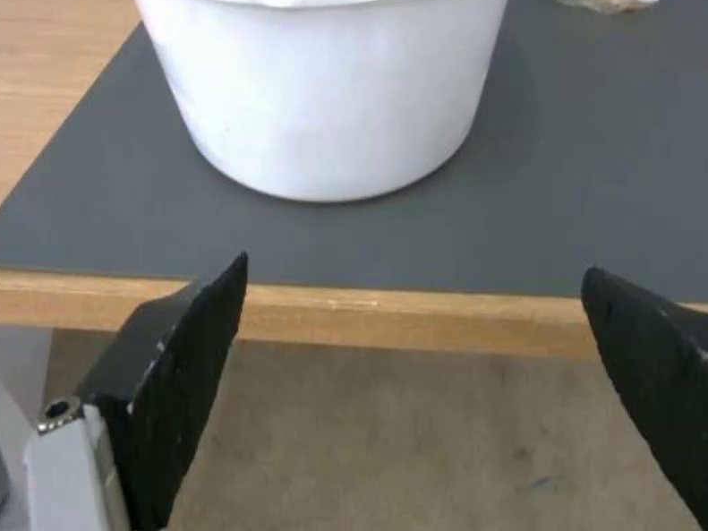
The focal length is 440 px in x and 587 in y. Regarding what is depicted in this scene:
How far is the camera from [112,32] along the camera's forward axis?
0.348 meters

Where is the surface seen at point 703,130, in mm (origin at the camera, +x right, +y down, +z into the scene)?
(229, -67, 271)

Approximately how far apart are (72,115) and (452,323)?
0.818 feet

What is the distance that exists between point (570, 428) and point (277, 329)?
1.022 m

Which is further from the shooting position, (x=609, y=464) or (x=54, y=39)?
(x=609, y=464)

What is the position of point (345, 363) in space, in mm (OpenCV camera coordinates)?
(-21, 196, 1160)

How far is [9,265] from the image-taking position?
0.207 meters

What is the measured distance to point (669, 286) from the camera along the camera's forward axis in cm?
19.8

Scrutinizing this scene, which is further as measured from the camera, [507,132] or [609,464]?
[609,464]

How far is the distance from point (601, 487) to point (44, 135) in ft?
3.551

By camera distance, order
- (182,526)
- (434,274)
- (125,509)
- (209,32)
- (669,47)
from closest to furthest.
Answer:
(125,509) < (209,32) < (434,274) < (669,47) < (182,526)

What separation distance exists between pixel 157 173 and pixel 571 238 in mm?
223

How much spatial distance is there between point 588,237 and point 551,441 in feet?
3.010

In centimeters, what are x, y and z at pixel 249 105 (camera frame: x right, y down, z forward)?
(-4.4, -5.1, 19.2)

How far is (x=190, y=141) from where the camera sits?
262mm

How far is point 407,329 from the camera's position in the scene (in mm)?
202

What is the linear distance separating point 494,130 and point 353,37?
0.139 metres

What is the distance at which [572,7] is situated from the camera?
0.384m

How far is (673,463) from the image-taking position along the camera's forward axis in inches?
3.38

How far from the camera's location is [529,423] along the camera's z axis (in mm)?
1026

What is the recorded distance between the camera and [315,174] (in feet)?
0.699

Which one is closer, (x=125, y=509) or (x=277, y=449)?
(x=125, y=509)

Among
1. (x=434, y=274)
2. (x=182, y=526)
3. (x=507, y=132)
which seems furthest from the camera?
(x=182, y=526)
